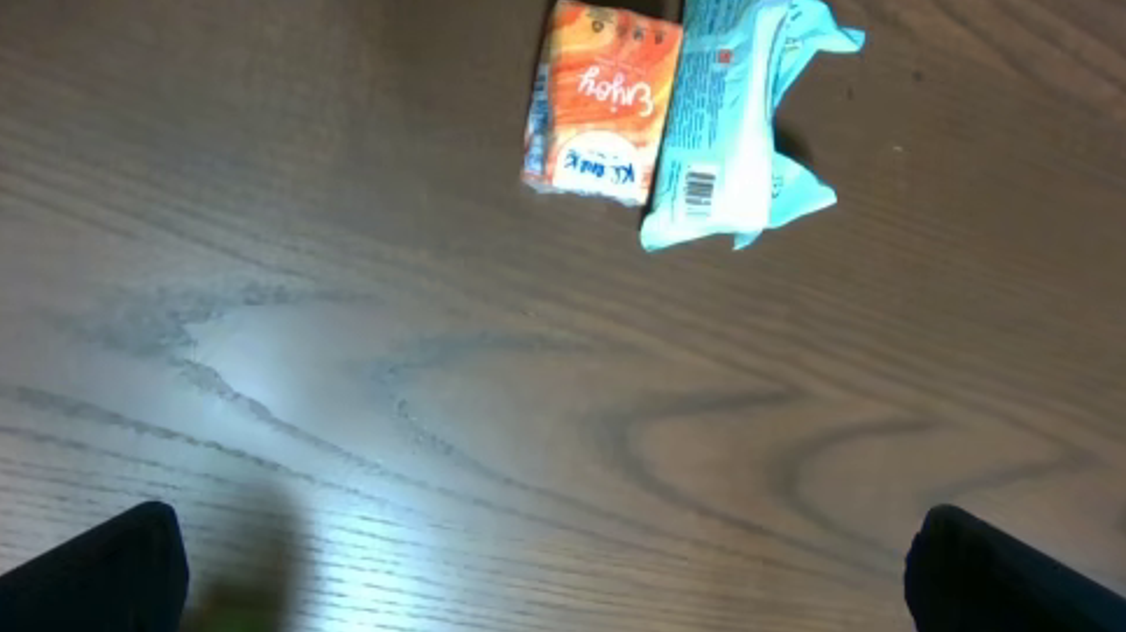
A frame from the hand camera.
(1) Is the orange box @ (609, 59) too wide to fit between gripper fingers that open to 1.1 in?
Solution: Yes
(2) The teal packet @ (737, 187) won't move. To reach it, does the orange box @ (609, 59) go up or down in the image?
Solution: Down
(3) Please say which way the teal packet @ (737, 187) must be moved horizontally for it to be centred in this photo.
Solution: Left
